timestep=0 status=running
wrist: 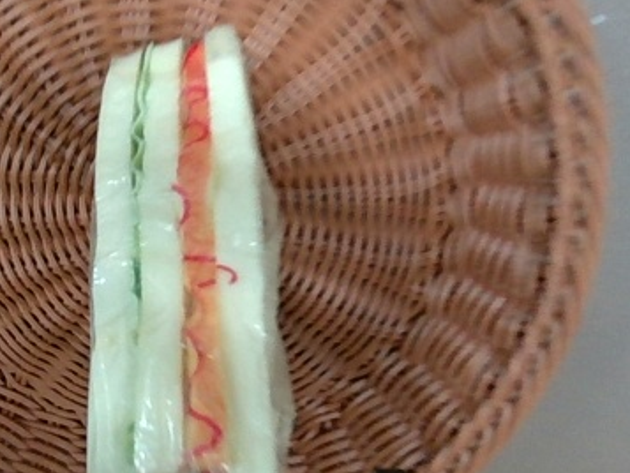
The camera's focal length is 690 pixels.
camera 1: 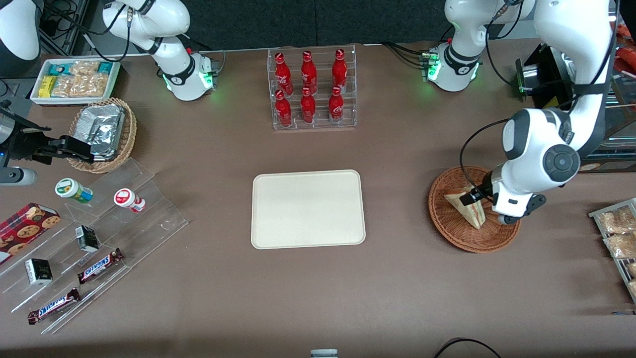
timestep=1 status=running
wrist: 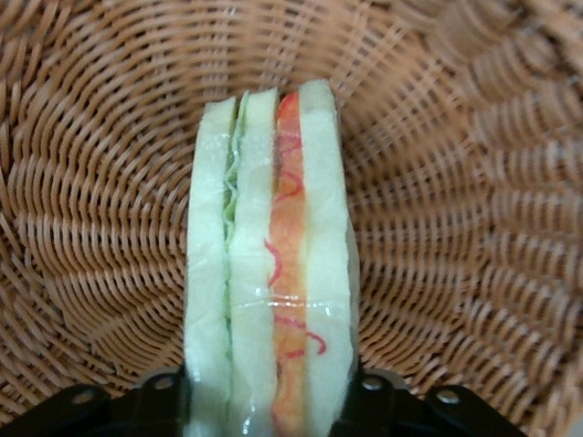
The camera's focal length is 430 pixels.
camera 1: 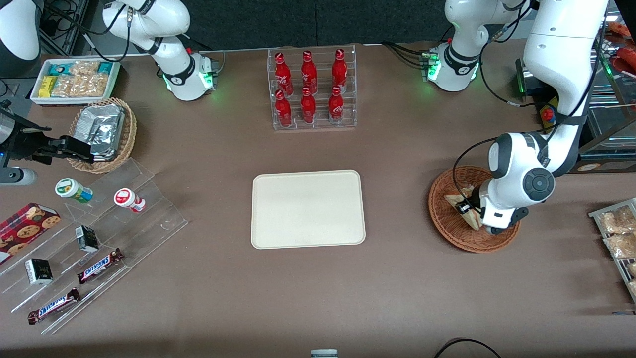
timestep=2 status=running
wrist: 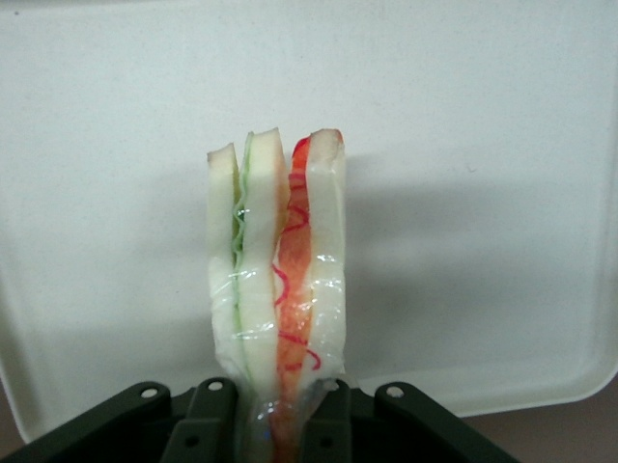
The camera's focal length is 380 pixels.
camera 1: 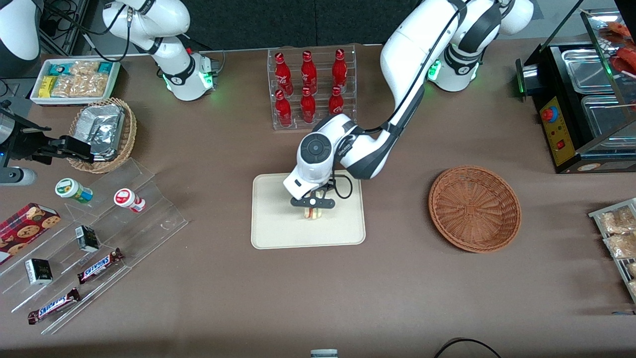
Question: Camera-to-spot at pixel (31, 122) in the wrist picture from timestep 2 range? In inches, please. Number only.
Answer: 7.5

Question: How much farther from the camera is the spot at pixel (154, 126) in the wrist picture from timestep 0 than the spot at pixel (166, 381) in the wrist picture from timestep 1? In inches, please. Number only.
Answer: 3.4

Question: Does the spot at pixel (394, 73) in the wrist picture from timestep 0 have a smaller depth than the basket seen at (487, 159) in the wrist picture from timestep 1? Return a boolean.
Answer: false

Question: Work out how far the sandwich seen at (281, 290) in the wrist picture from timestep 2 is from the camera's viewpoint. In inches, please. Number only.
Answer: 4.7

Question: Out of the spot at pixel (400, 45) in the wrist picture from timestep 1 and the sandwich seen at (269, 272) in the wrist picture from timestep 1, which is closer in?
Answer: sandwich seen at (269, 272) in the wrist picture from timestep 1

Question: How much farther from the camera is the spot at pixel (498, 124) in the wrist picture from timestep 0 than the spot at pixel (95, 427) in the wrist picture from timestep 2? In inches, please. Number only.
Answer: 5.6

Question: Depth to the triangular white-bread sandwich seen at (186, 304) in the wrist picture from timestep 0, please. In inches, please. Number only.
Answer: 7.1

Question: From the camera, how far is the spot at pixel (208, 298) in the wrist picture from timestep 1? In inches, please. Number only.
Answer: 4.8

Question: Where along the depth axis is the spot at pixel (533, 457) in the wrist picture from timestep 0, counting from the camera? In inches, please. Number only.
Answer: 12.6

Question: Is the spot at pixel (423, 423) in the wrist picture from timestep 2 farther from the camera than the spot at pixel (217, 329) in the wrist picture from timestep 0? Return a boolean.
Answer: false

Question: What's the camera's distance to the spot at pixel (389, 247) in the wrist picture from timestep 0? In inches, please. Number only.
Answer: 10.7

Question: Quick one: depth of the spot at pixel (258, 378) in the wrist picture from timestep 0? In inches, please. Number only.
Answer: 7.0

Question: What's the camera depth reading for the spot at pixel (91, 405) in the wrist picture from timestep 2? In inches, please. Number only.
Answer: 9.2

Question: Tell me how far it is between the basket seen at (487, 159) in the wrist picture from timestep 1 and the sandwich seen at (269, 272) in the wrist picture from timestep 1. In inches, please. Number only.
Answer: 4.2

